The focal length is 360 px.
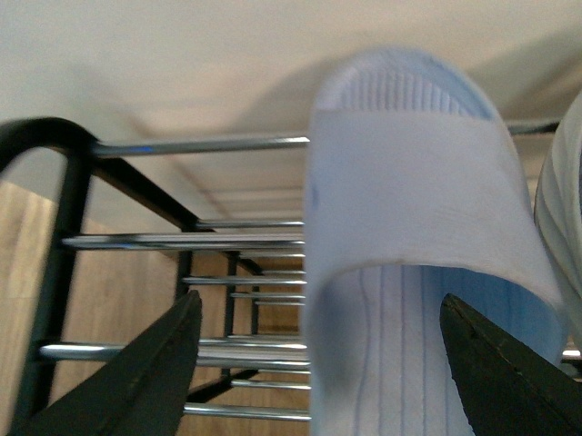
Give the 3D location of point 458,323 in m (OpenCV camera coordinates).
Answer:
(0.042, 0.025, 0.090)

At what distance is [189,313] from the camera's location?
0.089m

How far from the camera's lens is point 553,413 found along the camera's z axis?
0.063 m

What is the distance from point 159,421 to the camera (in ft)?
0.251

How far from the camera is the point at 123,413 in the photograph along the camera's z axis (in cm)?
6.2

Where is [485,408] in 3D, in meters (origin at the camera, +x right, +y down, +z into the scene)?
(0.043, 0.042, 0.080)

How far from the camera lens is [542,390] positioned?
0.066 metres

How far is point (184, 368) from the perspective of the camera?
87 mm

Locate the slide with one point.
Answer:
[409,191]

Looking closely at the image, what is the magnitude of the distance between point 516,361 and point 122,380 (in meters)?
0.077

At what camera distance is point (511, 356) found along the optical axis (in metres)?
0.074

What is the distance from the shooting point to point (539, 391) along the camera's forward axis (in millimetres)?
65
